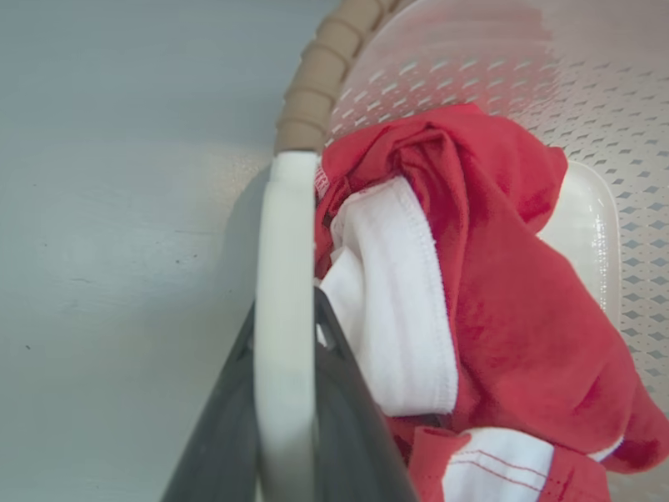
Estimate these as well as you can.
Operator: Which sits closer to the camera, the surface at column 36, row 328 or the surface at column 245, row 62, in this frame?
Robot: Of the surface at column 245, row 62 and the surface at column 36, row 328, the one nearer the lens is the surface at column 36, row 328.
Operator: Which is further into the scene, the surface at column 573, row 347 or the surface at column 631, row 167?
Robot: Of the surface at column 573, row 347 and the surface at column 631, row 167, the more remote from the camera is the surface at column 631, row 167.
Operator: how far past the surface at column 397, row 323 is the surface at column 42, row 481, depth-wise
Robot: Compared with the surface at column 397, row 323, the surface at column 42, row 481 is farther from the lens by 45 mm.
